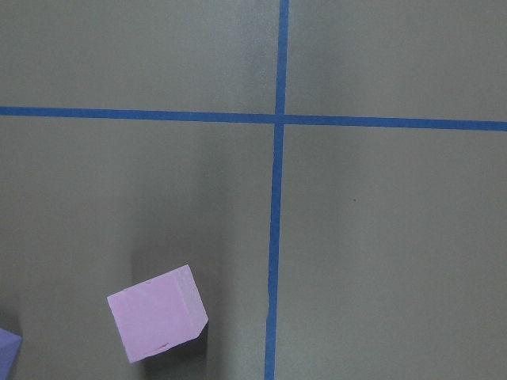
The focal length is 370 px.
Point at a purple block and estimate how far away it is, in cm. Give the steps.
Pixel: (159, 313)
Edge pixels: (118, 329), (200, 298)
Size in the image = sqrt((200 - 118)^2 + (329 - 298)^2) = 88 px
Actual size: about 7.8 cm
Distance = focal length * actual size / size in the image = 370 * 7.8 / 88 = 32.8 cm
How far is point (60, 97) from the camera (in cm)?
39.9
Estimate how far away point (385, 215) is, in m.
0.378
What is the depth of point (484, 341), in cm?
36.3
